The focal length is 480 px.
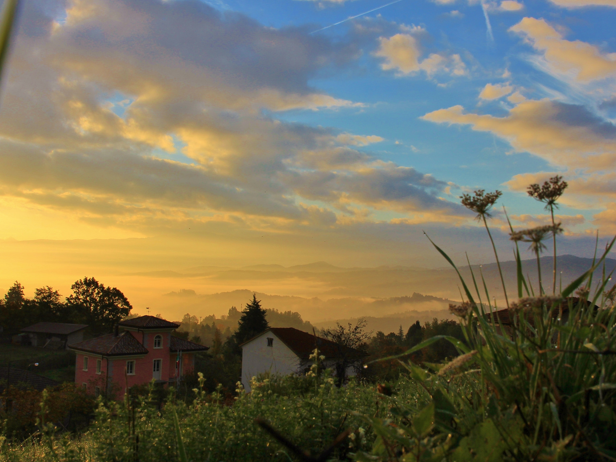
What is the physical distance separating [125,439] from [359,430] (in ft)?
5.04

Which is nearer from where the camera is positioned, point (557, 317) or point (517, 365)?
point (517, 365)

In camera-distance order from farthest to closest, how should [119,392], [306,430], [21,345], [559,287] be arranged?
[21,345] > [119,392] > [306,430] > [559,287]

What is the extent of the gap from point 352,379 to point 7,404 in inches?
1579

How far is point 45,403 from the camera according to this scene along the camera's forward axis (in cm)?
407

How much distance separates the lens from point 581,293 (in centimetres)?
194

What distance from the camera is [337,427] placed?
8.96ft

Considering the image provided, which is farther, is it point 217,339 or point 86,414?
point 217,339

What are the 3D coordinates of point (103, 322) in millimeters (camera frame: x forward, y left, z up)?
(67250, 27388, -12401)

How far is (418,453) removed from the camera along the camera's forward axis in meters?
1.39

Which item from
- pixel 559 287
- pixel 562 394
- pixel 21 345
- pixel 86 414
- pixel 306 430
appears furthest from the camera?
pixel 21 345

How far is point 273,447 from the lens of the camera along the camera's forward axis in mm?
2596

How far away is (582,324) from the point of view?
1.93 m

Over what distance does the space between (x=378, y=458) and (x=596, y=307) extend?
88.9 inches

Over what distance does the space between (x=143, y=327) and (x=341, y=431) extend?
47586 mm

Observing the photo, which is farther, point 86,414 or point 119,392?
point 119,392

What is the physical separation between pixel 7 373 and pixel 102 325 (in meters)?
22.1

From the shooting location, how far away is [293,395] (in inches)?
167

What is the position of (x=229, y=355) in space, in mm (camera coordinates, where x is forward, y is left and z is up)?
(57822, 9152, -14742)

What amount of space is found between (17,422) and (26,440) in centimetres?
2189

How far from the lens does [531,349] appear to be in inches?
71.0

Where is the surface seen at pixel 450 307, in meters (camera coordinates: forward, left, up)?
(1.89, -0.58, -0.31)

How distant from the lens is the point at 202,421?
9.70 ft
